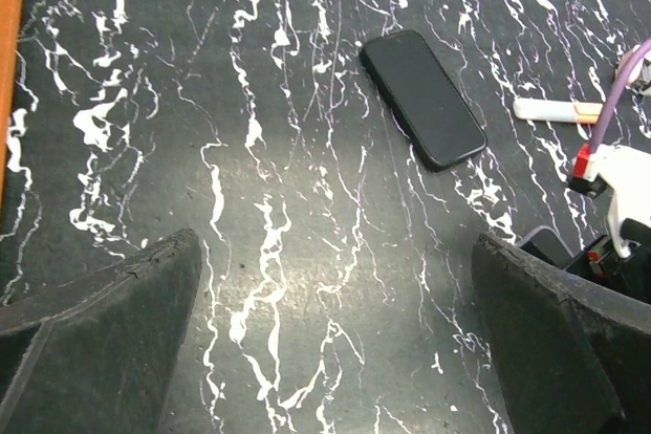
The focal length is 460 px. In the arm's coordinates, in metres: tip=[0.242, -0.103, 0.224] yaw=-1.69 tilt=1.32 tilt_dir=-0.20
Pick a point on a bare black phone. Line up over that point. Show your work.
Bare black phone: pixel (419, 92)
Going straight down, the gripper lands at: (253, 326)
Gap right in the picture ≈ 0.142 m
Gap up in the picture ≈ 0.227 m
Picture right, in the arm's axes = (cos(yaw), sin(yaw)) = (cos(-1.69), sin(-1.69)) = (-0.119, -0.993)
Picture up, in the arm's axes = (-sin(yaw), cos(yaw)) = (0.993, -0.119)
Move = gap right × picture right + gap up × picture up = 0.142 × (-0.119, -0.993) + 0.227 × (0.993, -0.119) = (0.209, -0.168) m
Target = tip + move = (0.242, -0.103) + (0.209, -0.168) = (0.451, -0.271) m
Length of the move = √(0.209² + (-0.168)²) = 0.268 m
Already lined up (within 0.02 m)? 0.268 ≥ 0.02, so no
